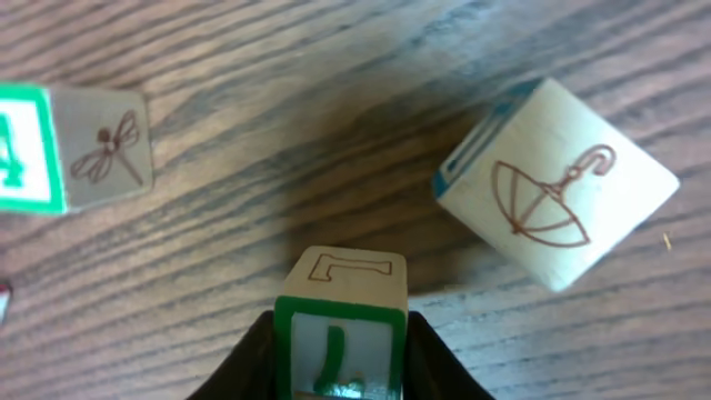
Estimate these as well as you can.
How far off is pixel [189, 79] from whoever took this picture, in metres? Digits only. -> 0.104
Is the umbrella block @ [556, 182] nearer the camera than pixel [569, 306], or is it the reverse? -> umbrella block @ [556, 182]
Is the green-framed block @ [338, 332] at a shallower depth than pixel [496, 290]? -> yes
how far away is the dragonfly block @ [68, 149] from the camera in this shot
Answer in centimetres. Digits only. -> 8.4
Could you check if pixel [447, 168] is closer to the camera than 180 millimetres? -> yes
